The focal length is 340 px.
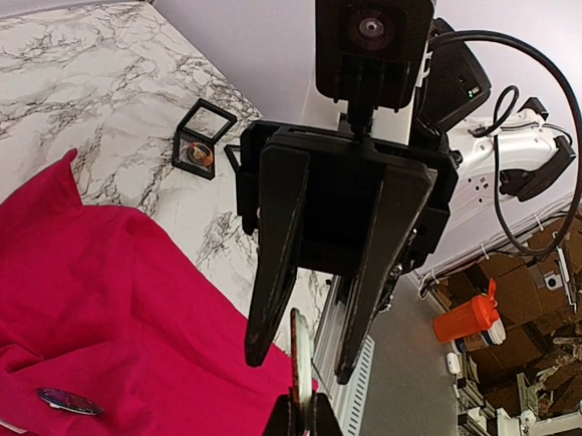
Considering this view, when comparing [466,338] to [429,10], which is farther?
[466,338]

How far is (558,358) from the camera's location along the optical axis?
2.288 m

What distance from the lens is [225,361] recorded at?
346 millimetres

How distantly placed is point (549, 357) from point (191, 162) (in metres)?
3.469

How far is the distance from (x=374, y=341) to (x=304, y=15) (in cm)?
65.9

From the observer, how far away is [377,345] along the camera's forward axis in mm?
583

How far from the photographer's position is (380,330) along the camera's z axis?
61.6cm

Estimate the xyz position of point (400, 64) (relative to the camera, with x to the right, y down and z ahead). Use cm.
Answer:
(3.6, -5.1, 10.0)

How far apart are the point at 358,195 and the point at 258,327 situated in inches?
2.86

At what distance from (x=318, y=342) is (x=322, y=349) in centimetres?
1.2

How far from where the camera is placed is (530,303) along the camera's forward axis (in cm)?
223.2

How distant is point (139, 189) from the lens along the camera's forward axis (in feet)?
1.308

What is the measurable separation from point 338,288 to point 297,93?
1.392 ft

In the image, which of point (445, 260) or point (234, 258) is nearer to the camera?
point (234, 258)

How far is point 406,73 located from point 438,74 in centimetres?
9.4

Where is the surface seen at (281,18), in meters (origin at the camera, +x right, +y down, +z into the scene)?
(-0.022, -0.423, 0.635)

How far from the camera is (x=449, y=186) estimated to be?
145mm

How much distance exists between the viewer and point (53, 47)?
15.33 inches

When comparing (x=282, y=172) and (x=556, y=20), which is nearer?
(x=282, y=172)

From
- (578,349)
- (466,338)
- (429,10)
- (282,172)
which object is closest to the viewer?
(429,10)

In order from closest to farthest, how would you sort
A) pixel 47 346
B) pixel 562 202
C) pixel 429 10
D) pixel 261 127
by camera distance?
pixel 429 10 < pixel 261 127 < pixel 47 346 < pixel 562 202

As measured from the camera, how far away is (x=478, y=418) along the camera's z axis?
0.707 metres

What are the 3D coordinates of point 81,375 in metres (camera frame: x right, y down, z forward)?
(-0.149, 0.109, 0.190)
